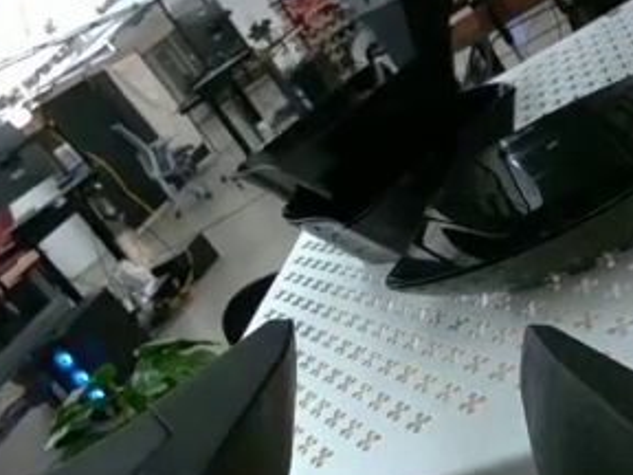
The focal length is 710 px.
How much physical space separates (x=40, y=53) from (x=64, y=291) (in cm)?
147.8

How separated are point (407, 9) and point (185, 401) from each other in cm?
23.5

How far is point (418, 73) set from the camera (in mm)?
278

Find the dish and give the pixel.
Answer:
(561,177)

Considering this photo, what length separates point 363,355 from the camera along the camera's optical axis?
28.7 centimetres

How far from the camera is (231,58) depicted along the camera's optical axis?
4.458 m

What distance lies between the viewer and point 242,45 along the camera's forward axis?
4.449 metres

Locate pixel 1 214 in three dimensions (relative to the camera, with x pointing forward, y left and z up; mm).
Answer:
(3567, 1540, 114)

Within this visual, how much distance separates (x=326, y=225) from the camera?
27.1cm

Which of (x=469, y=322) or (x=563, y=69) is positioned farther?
(x=563, y=69)

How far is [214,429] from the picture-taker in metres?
0.070

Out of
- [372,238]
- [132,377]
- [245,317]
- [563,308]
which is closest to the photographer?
[563,308]

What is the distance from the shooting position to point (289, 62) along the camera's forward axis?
4497 millimetres

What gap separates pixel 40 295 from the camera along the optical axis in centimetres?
354.0

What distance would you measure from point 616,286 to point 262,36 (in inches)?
175.01

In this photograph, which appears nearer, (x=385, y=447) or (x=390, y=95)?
(x=385, y=447)

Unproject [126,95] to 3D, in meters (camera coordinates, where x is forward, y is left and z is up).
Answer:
(4.321, 1.130, 0.849)

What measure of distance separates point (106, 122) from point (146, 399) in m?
4.093
